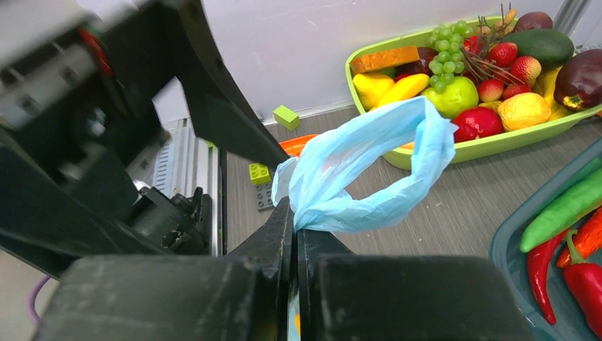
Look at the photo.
Question: When you look at this picture and think about how far things are from the camera, which would you say is nearer, the surface at 425,160 or the surface at 502,179?
Answer: the surface at 425,160

